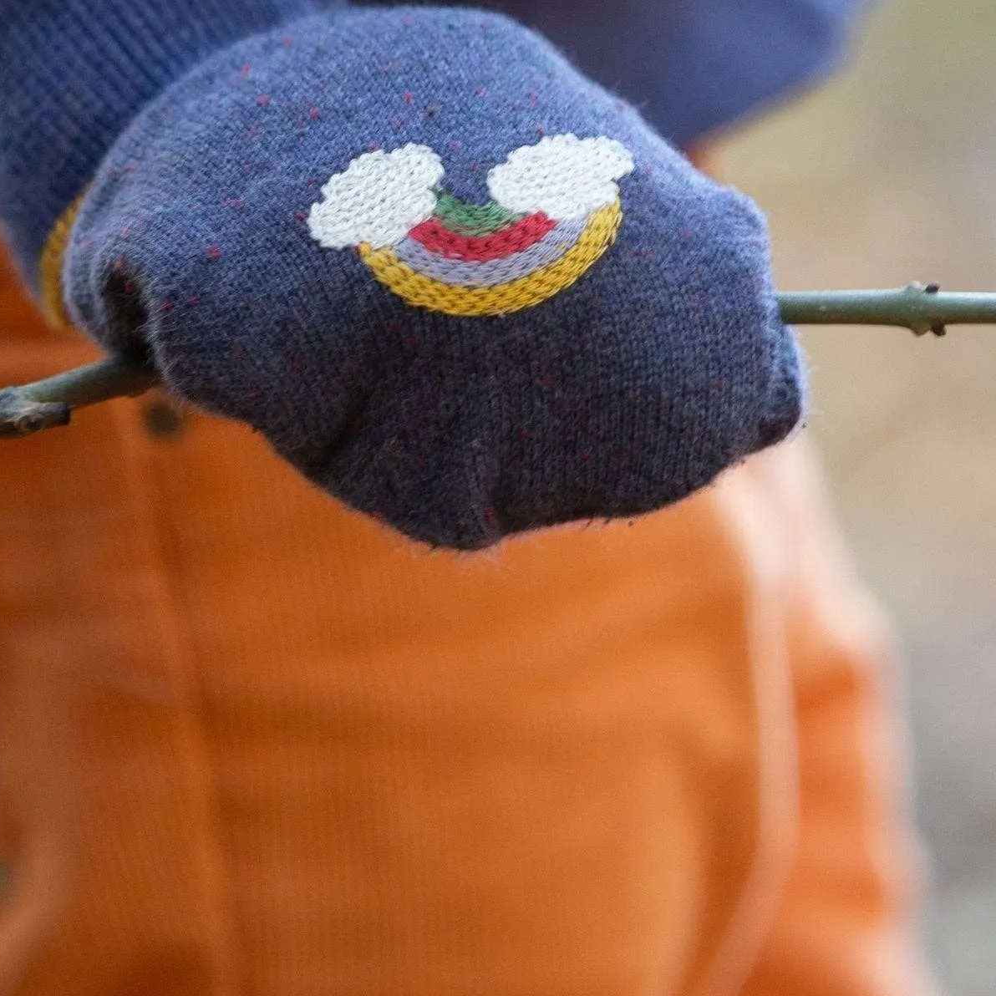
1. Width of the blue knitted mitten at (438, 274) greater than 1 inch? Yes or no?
Yes.
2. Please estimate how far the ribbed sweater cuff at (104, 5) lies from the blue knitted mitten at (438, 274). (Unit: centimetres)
8 centimetres.
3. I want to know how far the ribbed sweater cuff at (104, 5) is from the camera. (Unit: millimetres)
428 millimetres.
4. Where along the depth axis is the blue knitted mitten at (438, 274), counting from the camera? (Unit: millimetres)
386 millimetres.
